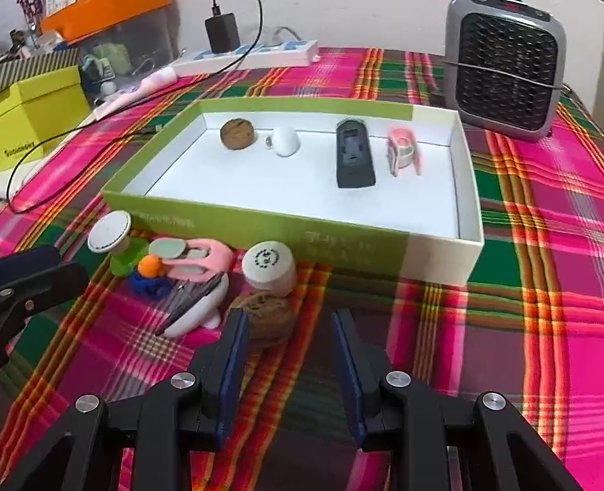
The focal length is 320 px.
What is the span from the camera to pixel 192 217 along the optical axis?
0.181 m

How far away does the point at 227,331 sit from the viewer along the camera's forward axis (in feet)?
0.330

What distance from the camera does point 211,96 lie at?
1.226ft

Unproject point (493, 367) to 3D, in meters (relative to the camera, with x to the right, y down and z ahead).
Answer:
(0.092, 0.059, 0.128)

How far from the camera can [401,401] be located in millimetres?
72

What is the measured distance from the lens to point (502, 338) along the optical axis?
137 mm

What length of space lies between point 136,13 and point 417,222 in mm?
596

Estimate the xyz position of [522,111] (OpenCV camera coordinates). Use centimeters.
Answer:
(19.8, -11.6, 22.1)

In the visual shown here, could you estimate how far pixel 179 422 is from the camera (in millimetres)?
65

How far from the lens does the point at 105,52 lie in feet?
1.470

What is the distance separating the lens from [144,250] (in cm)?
19.2

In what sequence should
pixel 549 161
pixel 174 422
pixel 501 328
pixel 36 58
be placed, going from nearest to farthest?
1. pixel 174 422
2. pixel 501 328
3. pixel 549 161
4. pixel 36 58

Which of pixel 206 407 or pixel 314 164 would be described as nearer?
pixel 206 407

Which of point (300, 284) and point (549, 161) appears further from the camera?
point (549, 161)

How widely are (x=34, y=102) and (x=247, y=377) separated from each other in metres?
0.479

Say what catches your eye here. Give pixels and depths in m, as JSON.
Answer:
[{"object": "heater", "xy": [503, 63], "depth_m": 0.203}, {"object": "green box", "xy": [467, 228], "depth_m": 0.164}, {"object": "black case", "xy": [354, 153], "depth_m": 0.214}, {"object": "loose walnut", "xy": [262, 313], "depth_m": 0.136}]

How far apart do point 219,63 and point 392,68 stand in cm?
26.4

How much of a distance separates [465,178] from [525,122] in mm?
130
